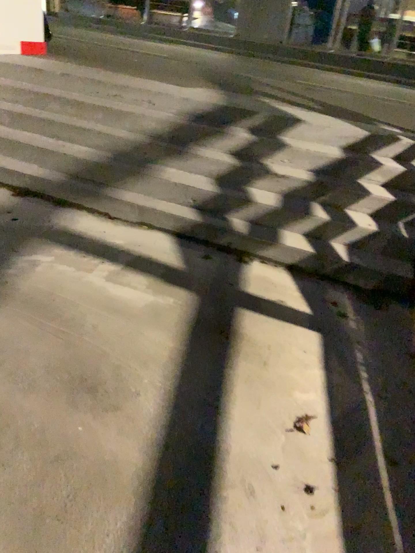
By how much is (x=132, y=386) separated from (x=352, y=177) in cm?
253

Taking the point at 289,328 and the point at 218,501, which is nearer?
the point at 218,501

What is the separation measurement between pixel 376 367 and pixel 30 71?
4.48m

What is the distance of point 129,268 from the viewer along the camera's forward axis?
2.99m

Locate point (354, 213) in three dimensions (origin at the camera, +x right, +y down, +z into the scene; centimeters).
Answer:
(111, -43, 344)

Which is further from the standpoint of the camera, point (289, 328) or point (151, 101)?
point (151, 101)

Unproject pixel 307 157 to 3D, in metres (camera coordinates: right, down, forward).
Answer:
(0.83, -0.94, 3.79)

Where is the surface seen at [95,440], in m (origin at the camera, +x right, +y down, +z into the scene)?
(-0.42, 0.64, 1.72)

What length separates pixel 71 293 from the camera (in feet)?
8.59

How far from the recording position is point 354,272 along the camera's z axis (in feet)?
10.4

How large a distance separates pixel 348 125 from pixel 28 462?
12.0 ft

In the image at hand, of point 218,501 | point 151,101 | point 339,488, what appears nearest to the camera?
point 218,501

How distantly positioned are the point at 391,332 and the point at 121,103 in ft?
10.5

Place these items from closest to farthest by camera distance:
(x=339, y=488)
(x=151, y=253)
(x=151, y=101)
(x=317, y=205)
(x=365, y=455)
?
1. (x=339, y=488)
2. (x=365, y=455)
3. (x=151, y=253)
4. (x=317, y=205)
5. (x=151, y=101)

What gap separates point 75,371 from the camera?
80.5 inches

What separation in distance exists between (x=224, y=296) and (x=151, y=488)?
143cm

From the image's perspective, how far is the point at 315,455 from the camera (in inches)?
71.4

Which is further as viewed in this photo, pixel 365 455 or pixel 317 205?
pixel 317 205

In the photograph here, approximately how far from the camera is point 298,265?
323cm

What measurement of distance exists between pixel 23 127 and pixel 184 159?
62.9 inches

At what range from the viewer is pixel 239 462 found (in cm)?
174

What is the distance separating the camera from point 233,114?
4156 millimetres

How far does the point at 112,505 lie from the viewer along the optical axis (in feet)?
4.91
